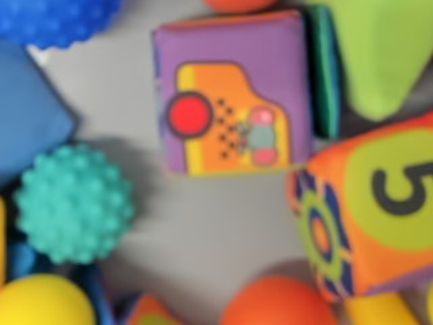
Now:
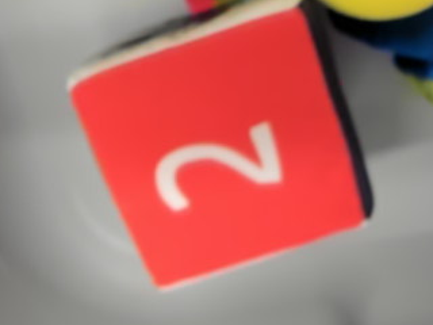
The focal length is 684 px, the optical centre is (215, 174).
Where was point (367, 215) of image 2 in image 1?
out of view
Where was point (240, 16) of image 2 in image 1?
out of view
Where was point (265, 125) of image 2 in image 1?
out of view
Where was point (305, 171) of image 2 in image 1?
out of view
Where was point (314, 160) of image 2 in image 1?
out of view
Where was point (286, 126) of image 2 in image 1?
out of view
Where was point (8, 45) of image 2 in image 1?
out of view
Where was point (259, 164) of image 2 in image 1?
out of view
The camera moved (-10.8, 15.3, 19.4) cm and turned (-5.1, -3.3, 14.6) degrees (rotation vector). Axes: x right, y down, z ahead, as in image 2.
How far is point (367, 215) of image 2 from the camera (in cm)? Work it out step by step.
In image 1: out of view, so can't triangulate
Depth by eye ≈ 22.3 cm
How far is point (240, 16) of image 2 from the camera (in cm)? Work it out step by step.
In image 1: out of view, so can't triangulate
Depth by eye ≈ 20.5 cm
